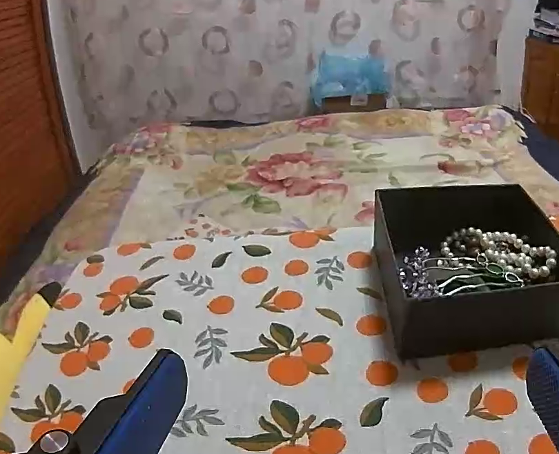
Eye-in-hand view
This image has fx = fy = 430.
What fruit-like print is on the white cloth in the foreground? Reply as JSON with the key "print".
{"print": "oranges with leaves"}
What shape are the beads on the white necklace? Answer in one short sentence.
The beads are round.
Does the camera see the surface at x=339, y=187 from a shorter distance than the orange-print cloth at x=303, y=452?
no
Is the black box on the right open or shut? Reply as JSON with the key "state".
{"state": "open"}
